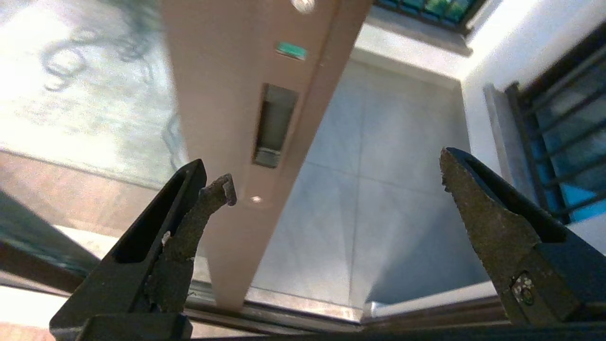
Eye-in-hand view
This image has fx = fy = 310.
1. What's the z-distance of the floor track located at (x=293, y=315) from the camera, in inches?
48.2 in
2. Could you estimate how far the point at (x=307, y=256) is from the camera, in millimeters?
1370 mm
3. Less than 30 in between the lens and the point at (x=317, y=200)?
No
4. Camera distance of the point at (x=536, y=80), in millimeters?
1790 mm
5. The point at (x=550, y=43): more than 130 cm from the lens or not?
Yes
